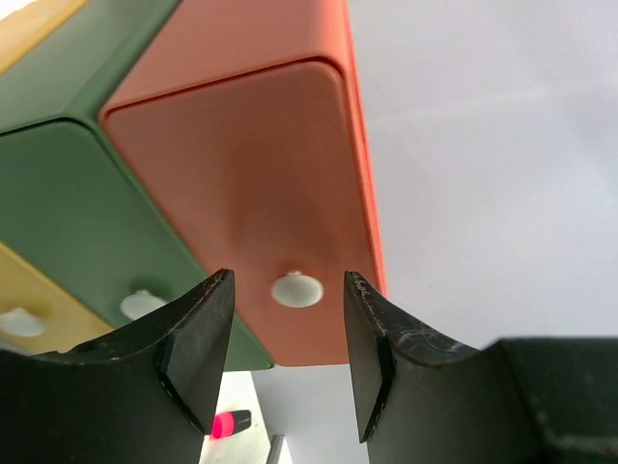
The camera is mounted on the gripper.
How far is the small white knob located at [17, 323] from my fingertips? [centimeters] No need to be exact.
Around 15 centimeters

